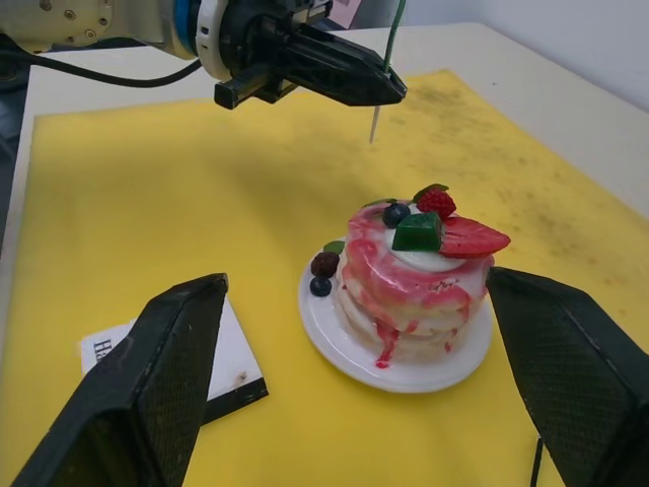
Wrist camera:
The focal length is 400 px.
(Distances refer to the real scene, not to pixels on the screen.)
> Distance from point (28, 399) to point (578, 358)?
roughly 24.4 cm
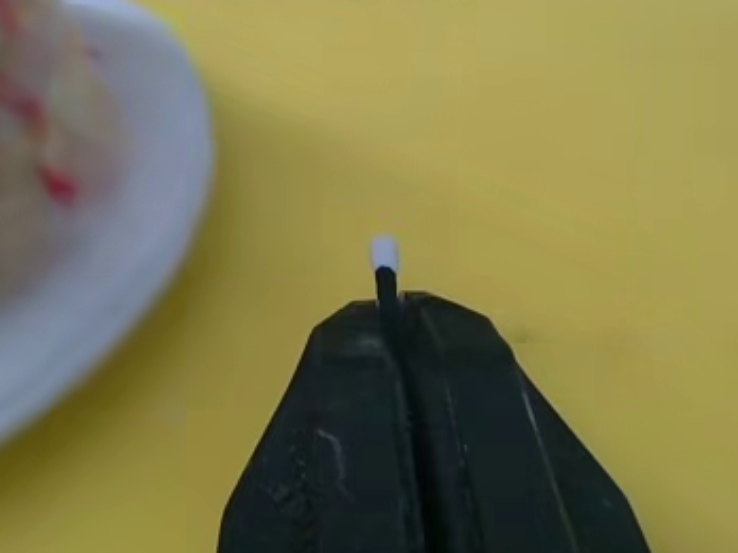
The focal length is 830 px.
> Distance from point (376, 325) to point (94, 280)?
roughly 4.5 cm
